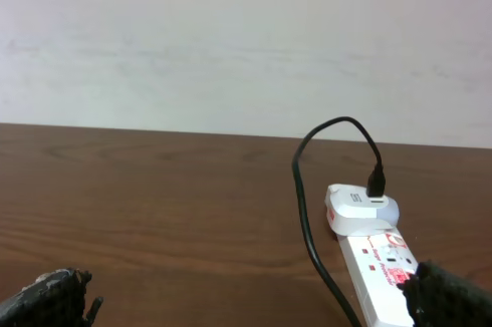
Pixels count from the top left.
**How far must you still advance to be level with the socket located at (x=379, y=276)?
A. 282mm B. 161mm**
B

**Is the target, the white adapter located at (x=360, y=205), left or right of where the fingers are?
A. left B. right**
B

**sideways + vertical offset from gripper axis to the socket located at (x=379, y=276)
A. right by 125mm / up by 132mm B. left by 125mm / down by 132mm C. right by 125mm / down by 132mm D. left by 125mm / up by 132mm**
C

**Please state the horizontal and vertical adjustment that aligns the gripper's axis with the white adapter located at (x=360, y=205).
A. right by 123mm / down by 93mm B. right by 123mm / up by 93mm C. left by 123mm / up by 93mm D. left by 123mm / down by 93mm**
A

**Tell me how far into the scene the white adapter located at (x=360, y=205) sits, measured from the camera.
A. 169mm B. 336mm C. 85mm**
B

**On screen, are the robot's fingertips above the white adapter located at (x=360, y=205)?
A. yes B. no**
B

